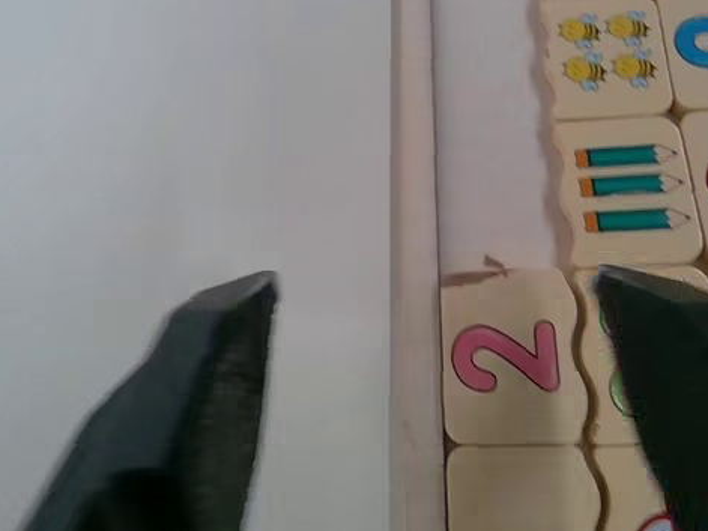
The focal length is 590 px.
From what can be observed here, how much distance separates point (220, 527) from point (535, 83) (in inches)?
4.62

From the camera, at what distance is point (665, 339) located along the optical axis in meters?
0.074

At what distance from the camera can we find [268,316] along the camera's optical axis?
91 mm

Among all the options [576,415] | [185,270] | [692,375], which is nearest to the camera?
[692,375]

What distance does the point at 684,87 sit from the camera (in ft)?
0.422

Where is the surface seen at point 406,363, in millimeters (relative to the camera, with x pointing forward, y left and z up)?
(126, -11, -20)

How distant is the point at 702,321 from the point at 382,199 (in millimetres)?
82

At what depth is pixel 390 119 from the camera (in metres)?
0.145

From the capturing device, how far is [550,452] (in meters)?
0.113

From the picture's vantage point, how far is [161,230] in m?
0.148

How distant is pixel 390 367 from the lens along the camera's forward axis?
0.127 meters

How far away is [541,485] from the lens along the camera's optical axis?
0.365 ft

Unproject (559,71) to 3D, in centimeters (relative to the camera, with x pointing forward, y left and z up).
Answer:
(13.7, -4.9, 4.6)

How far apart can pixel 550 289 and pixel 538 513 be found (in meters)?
0.043

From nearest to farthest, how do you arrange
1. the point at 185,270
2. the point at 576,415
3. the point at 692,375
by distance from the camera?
the point at 692,375
the point at 576,415
the point at 185,270

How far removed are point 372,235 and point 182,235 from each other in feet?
0.154

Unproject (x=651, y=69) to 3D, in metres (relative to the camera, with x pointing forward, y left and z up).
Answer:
(0.132, -0.069, 0.045)

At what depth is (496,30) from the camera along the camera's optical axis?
14.6 centimetres

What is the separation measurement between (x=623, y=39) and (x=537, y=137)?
3.3 centimetres

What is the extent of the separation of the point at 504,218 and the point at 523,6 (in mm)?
59

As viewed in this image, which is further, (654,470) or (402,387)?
(402,387)

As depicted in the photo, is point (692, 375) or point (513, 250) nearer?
point (692, 375)
